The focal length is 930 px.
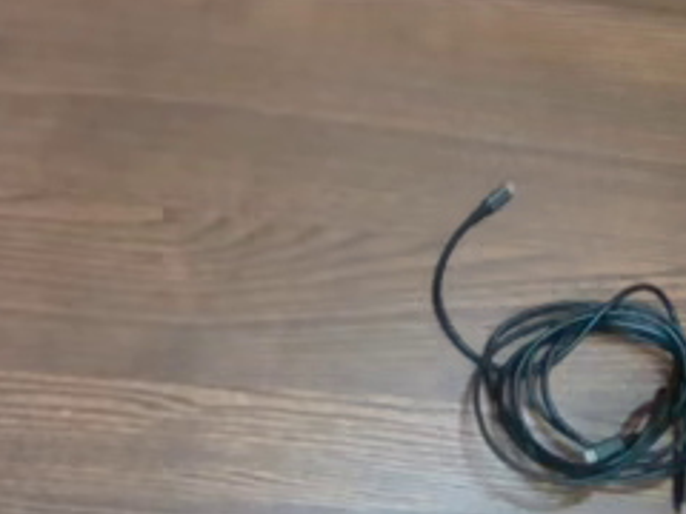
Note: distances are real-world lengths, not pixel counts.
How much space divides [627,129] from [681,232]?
97 millimetres

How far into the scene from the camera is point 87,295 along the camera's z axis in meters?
0.614

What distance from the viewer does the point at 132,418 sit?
575 mm

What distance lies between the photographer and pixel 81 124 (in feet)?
2.222

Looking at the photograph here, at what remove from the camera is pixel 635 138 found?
0.710 meters

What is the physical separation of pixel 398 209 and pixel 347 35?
0.518ft

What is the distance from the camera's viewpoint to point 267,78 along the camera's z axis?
2.326 feet

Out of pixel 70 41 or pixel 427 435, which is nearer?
pixel 427 435

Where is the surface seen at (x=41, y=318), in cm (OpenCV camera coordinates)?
(-17.7, 3.9, 60.4)

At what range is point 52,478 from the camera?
55.5 centimetres

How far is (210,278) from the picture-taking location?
24.60 inches

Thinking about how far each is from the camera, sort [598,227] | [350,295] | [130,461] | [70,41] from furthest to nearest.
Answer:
[70,41] > [598,227] > [350,295] > [130,461]

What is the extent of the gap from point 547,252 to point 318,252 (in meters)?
0.159

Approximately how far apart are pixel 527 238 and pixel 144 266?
0.840 feet

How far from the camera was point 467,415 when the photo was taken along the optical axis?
0.586m

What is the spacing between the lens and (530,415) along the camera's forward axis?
1.930 ft

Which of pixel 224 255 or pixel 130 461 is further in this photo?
pixel 224 255

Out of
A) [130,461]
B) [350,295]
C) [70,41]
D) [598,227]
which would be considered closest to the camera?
[130,461]

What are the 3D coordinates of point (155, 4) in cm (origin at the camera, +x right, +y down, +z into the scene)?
(-13.0, -18.2, 73.4)

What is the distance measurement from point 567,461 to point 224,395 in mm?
217

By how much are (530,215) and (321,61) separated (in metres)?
0.194

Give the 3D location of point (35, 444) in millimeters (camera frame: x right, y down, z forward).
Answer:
(-171, 108, 565)

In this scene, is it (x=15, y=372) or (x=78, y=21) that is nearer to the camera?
(x=15, y=372)
